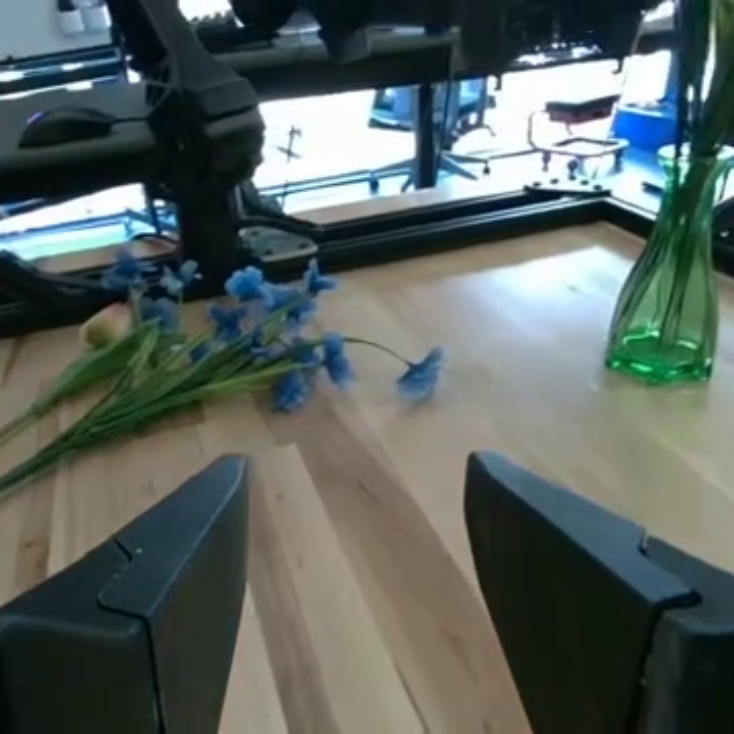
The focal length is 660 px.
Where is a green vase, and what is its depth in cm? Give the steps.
Pixel: (665, 312)
Opposite edges: (658, 381), (680, 158)
Apparent span = √((680 - 658)² + (381 - 158)²) = 224 px
Real span ≈ 12.6 cm
Distance = focal length · real span / apparent span = 660 · 12.6 / 224 = 37.1 cm
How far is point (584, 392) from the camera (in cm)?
38.6
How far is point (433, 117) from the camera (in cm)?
244.1
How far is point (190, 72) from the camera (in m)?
0.469
